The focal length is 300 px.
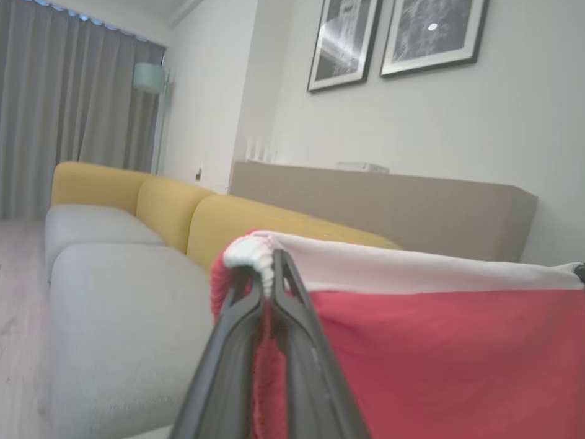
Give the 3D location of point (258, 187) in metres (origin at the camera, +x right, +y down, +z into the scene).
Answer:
(-0.193, -0.181, 1.735)

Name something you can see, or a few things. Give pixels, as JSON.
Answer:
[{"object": "garment", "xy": [457, 364]}]

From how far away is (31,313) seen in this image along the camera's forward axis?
1.246 metres

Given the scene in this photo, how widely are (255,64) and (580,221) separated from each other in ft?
5.958

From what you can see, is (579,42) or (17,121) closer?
(579,42)

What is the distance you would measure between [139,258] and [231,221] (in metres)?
0.427

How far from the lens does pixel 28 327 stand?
1.143 meters

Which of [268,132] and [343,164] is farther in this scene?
[268,132]

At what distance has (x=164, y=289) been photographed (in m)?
0.970

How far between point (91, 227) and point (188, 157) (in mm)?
1174

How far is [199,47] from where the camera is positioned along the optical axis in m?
2.624

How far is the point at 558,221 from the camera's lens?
3.177 feet

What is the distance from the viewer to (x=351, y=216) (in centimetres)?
122.1

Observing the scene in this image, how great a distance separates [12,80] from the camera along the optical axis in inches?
101.06

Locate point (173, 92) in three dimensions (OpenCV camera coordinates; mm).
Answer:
(-1237, -1327, 3101)

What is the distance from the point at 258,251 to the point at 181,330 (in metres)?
0.756

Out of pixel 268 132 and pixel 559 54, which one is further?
pixel 268 132

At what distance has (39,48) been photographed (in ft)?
8.746
